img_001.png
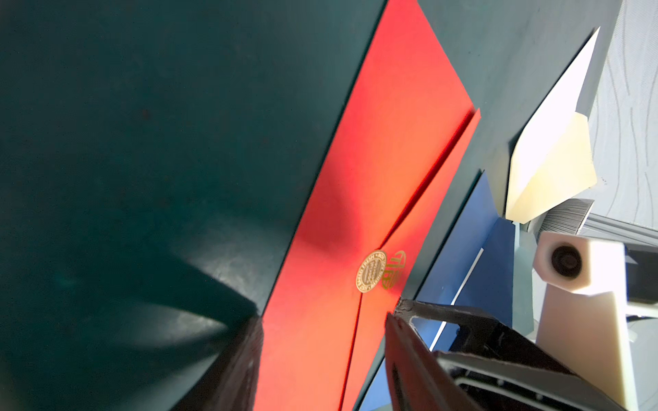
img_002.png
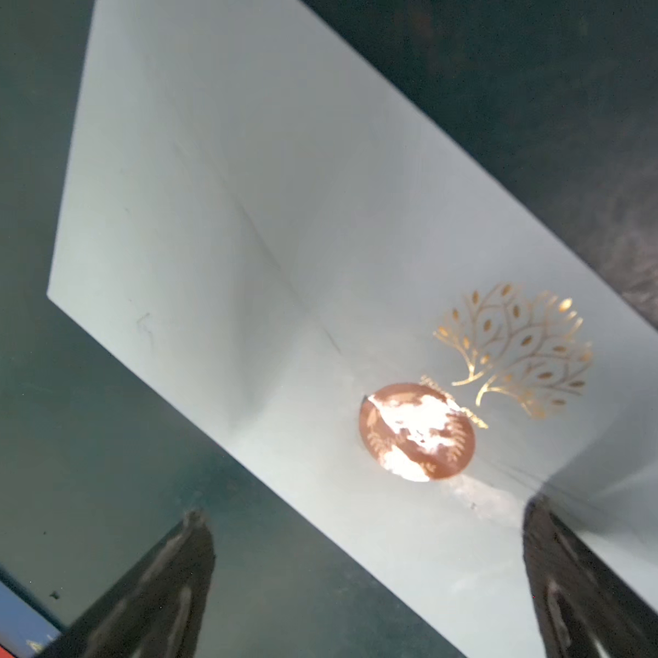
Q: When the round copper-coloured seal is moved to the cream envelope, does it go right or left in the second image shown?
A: left
